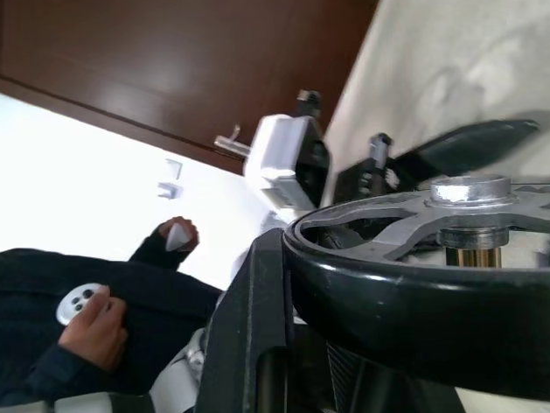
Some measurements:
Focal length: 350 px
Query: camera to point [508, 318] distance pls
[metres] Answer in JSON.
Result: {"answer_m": 0.053}
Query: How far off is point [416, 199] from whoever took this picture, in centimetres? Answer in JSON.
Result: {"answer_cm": 9.6}
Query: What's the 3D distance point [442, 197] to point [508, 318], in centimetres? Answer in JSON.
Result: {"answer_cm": 3.9}
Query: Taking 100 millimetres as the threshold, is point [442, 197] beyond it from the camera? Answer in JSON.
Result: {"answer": false}
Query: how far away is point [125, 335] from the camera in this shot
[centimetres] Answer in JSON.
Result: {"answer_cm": 55.4}
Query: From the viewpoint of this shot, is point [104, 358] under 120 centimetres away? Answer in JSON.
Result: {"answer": true}
